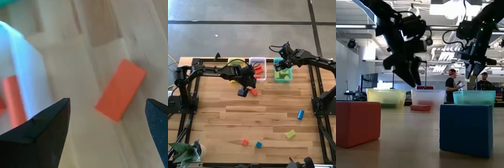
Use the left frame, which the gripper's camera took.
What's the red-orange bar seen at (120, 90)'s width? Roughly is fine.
1 inch.
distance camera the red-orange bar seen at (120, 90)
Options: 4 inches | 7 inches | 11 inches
7 inches
